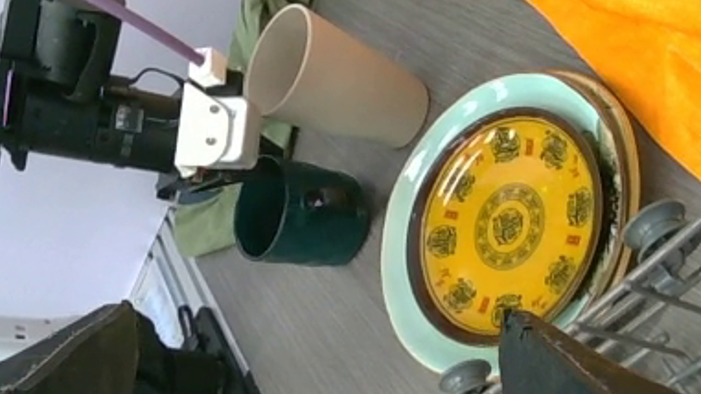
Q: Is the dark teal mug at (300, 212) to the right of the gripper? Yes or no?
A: no
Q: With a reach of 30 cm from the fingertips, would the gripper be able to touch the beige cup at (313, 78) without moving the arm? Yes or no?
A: no
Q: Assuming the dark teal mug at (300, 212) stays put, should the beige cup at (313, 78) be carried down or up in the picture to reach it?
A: down
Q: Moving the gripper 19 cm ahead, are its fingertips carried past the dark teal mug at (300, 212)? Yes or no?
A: no
